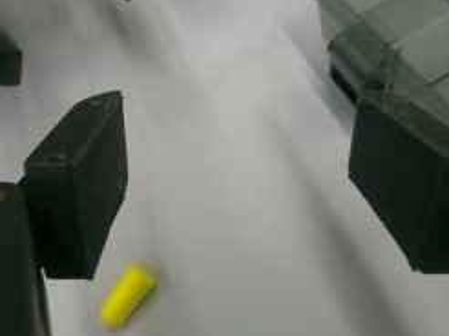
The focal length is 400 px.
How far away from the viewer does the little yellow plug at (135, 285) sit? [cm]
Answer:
Somewhere near 15.1 centimetres.
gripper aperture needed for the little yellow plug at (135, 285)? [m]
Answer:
0.011 metres or so.
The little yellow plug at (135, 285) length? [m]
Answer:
0.024 metres end to end.
